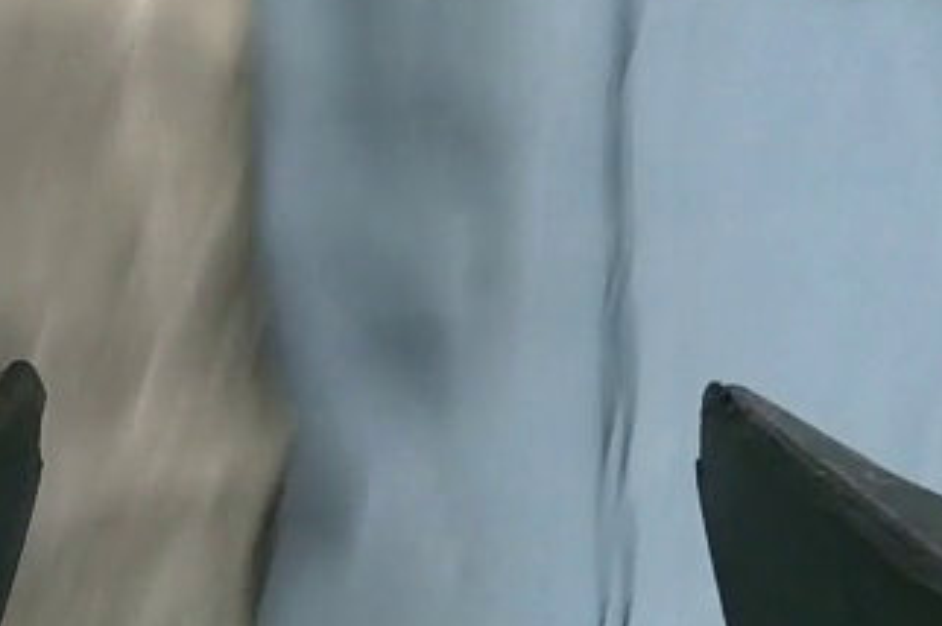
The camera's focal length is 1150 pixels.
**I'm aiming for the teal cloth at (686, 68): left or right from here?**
right

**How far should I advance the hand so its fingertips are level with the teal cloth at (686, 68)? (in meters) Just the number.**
0.125

